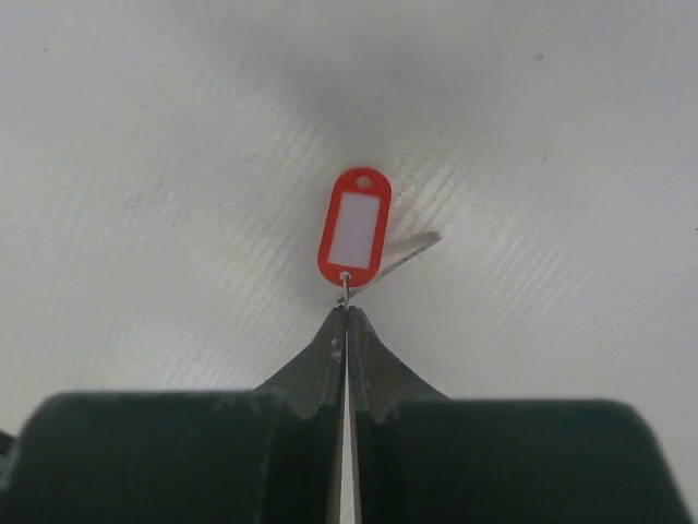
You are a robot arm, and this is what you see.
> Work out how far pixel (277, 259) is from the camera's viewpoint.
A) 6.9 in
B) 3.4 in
A) 6.9 in
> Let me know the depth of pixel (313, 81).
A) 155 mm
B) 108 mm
A) 155 mm
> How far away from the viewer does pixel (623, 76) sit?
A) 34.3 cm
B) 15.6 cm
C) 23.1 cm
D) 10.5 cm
B) 15.6 cm
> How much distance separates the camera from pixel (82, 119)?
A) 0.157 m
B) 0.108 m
A) 0.157 m
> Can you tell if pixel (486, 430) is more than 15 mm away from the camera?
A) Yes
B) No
A) Yes
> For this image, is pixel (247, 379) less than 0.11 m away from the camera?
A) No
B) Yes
A) No
